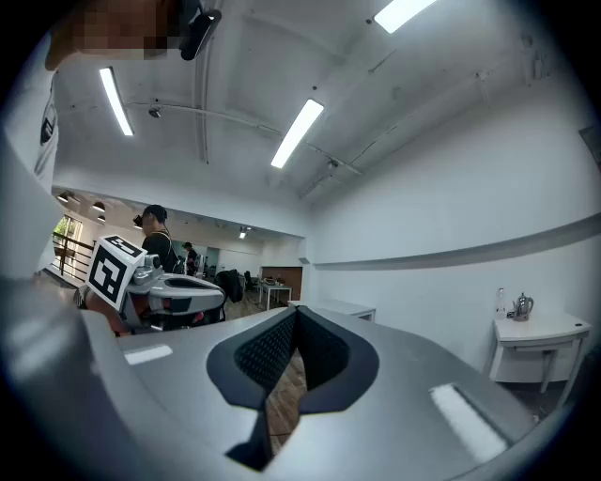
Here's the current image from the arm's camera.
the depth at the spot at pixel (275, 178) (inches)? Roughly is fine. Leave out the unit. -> 124
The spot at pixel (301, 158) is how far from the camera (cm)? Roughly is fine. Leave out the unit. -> 256
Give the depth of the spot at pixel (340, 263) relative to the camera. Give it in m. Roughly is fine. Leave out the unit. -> 2.72
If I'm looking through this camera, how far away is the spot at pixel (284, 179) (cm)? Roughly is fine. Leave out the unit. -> 333
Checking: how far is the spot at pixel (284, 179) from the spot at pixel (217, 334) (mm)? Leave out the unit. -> 3612
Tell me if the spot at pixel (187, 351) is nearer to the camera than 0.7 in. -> no
